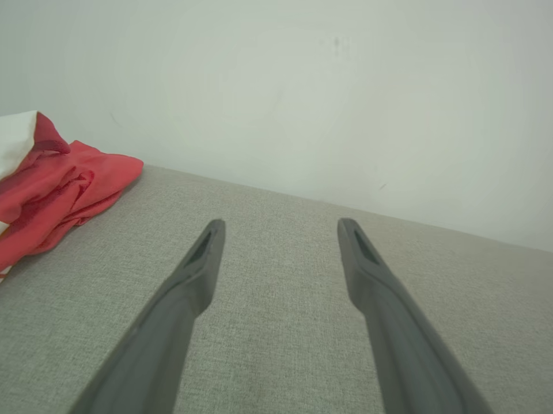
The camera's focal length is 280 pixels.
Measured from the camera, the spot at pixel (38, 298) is 8.3 inches away.
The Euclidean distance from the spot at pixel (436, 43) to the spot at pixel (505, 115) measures 8.2 inches.
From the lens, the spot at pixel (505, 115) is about 21.6 inches away.
